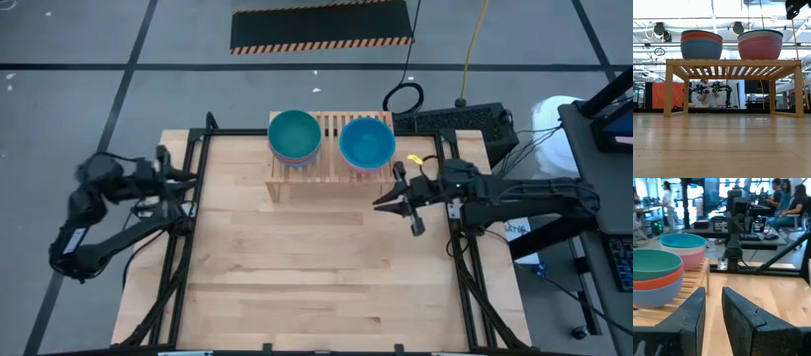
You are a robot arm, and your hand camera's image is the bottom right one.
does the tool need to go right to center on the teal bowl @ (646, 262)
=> no
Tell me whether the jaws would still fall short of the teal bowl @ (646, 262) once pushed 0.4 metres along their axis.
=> no
